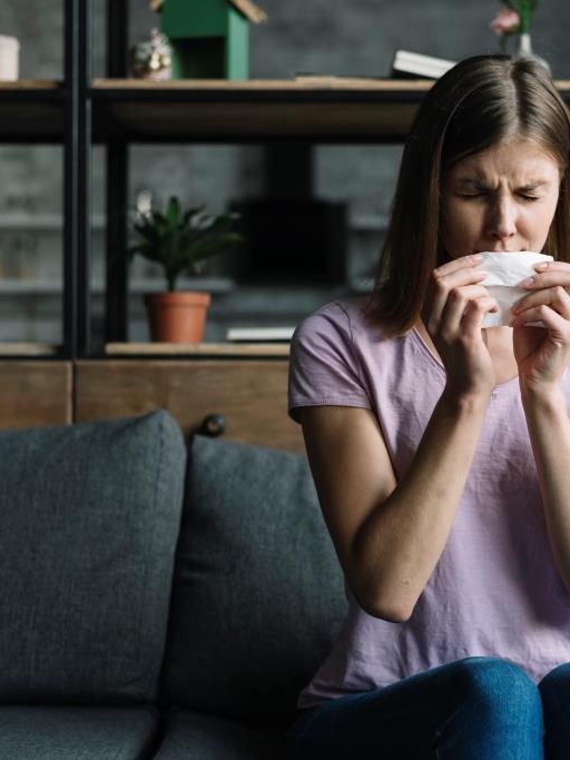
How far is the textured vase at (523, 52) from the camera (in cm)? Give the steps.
Opposite edges: (501, 41), (551, 66)
True span ≈ 11.4 cm
Span in pixels = √((551 - 501)² + (66 - 41)²) = 56 px
Focal length ≈ 1170 px
Distance = focal length × true span / span in pixels = 1170 × 11.4 / 56 = 238.2 cm
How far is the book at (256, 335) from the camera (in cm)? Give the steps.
Opposite edges: (225, 334), (293, 334)
True span ≈ 12.3 cm
Span in pixels = 293 - 225 = 68 px
Distance = focal length × true span / span in pixels = 1170 × 12.3 / 68 = 211.6 cm
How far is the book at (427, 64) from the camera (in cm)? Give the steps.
Opposite edges: (394, 53), (453, 66)
True span ≈ 10.9 cm
Span in pixels = √((453 - 394)² + (66 - 53)²) = 60 px
Distance = focal length × true span / span in pixels = 1170 × 10.9 / 60 = 212.6 cm
